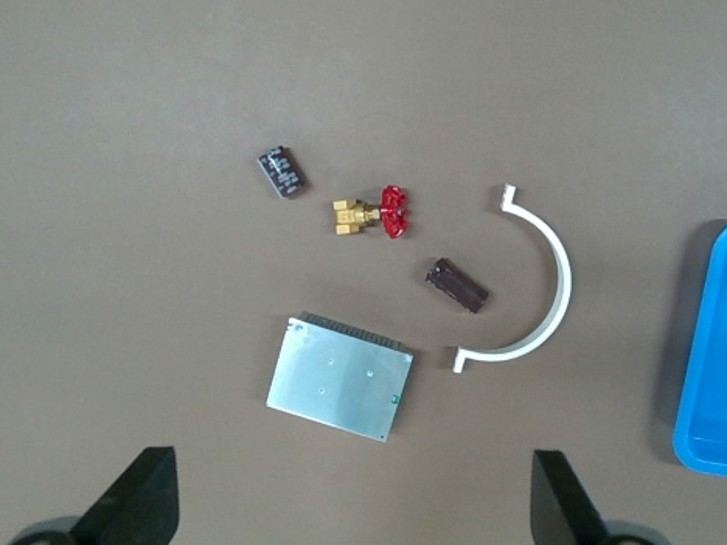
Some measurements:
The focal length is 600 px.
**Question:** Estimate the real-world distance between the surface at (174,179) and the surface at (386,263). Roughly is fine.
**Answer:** approx. 24 centimetres

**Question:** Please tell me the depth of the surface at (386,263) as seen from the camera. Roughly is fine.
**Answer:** approx. 63 centimetres

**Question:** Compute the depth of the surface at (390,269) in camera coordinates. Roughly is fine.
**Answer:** approx. 63 centimetres

